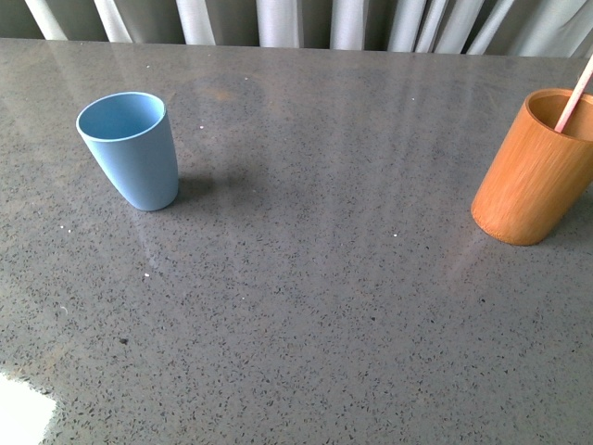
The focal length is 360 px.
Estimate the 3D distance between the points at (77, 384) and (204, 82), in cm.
45.6
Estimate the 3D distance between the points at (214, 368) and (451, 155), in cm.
38.0
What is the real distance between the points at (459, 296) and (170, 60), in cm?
57.9
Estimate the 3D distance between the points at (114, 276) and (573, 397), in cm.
40.7
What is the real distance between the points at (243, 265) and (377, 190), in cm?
18.4
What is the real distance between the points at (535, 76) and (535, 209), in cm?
39.3
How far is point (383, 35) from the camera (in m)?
0.738
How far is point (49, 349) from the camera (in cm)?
30.3
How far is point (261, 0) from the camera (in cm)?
62.4
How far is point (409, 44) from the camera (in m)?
0.660
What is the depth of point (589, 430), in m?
0.270
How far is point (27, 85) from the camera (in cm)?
55.9
